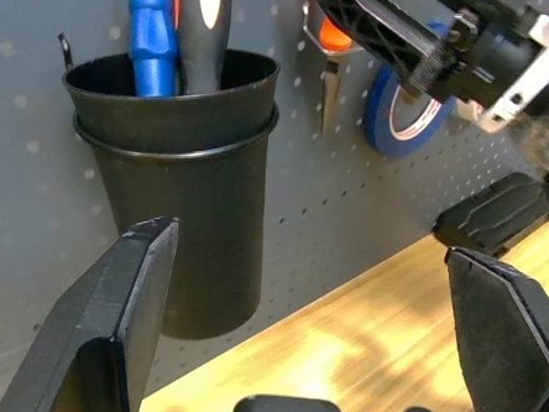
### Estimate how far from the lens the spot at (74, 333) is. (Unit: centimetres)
7.8 cm.

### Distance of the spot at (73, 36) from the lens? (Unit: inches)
9.0 in.

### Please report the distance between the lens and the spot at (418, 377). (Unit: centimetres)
42.6 cm.

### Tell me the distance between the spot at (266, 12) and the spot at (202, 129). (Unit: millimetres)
146 mm.

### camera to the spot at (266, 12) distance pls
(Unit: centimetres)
28.8 cm.

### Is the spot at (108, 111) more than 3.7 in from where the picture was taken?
Yes.

